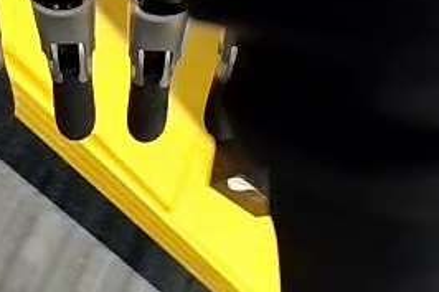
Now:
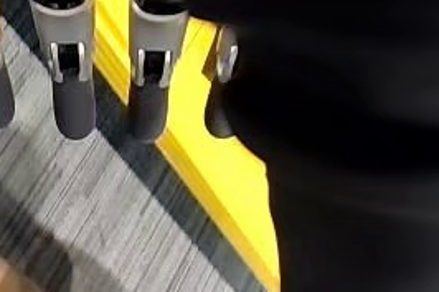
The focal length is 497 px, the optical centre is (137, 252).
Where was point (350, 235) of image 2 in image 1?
on the gripper
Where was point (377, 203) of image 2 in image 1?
on the gripper
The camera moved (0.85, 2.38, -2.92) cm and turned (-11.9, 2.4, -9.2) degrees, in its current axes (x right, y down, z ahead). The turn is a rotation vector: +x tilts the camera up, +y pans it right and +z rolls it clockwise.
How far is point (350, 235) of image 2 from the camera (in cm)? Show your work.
In image 1: it moves with the camera, so can't triangulate
Depth ≈ 6.9 cm
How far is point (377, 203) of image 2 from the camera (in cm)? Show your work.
In image 1: it moves with the camera, so can't triangulate
Depth ≈ 6.3 cm
